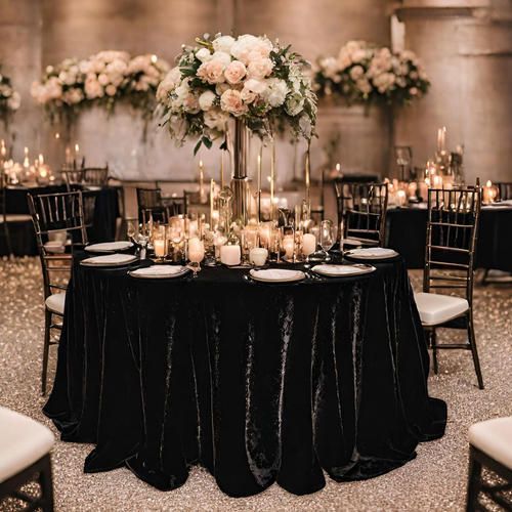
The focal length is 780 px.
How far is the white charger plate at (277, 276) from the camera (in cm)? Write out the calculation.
Edge pixels: (249, 275), (306, 275)
Physical size ≈ 24.7 cm
Apparent size = 306 − 249 = 57 px
Depth = focal length × physical size ÷ apparent size = 780 × 24.7 ÷ 57 = 338.0 cm
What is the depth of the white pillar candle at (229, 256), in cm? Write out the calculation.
Edge pixels: (230, 244), (230, 266)
Physical size ≈ 10.3 cm
Apparent size = 266 − 244 = 22 px
Depth = focal length × physical size ÷ apparent size = 780 × 10.3 ÷ 22 = 365.2 cm
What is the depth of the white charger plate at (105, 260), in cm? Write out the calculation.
Edge pixels: (80, 263), (137, 258)
Physical size ≈ 27.8 cm
Apparent size = √((137 − 80)² + (263 − 258)²) = 57 px
Depth = focal length × physical size ÷ apparent size = 780 × 27.8 ÷ 57 = 380.4 cm
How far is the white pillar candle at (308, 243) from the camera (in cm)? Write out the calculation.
Edge pixels: (307, 233), (307, 256)
Physical size ≈ 11.8 cm
Apparent size = 256 − 233 = 23 px
Depth = focal length × physical size ÷ apparent size = 780 × 11.8 ÷ 23 = 400.2 cm
